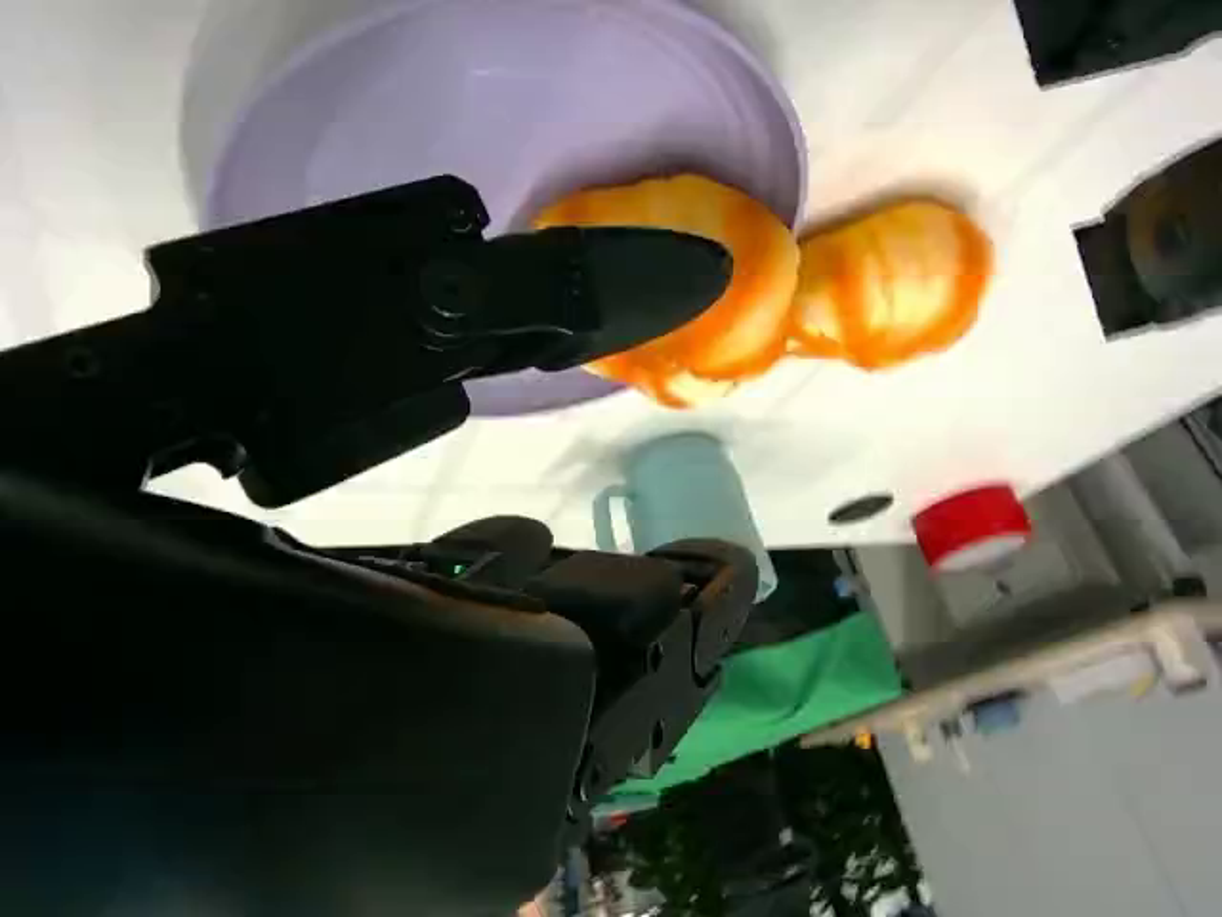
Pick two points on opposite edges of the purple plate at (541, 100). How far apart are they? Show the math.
Real size ≈ 15.6 cm
Edge pixels: (241, 117), (795, 117)
Apparent size = 795 − 241 = 554 px
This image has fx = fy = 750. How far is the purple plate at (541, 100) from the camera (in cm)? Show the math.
Depth = focal length × real size / apparent size = 750 × 15.6 / 554 = 21.1 cm
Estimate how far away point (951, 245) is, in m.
0.293
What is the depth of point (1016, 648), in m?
1.800
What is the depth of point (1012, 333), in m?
0.419
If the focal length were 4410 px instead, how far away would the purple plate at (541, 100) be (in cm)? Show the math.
Depth = focal length × real size / apparent size = 4410 × 15.6 / 554 = 124.2 cm
